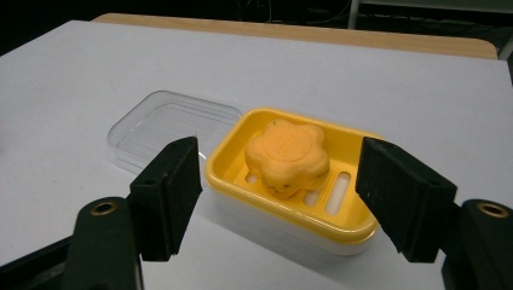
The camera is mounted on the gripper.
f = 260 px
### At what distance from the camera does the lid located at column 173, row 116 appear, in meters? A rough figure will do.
Estimated at 0.31 meters.

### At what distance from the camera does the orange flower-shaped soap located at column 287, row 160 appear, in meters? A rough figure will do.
Estimated at 0.19 meters.

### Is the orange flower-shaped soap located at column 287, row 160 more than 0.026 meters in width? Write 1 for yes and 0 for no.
1

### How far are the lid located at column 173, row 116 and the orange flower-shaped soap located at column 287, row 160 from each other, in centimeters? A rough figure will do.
About 18 centimeters apart.

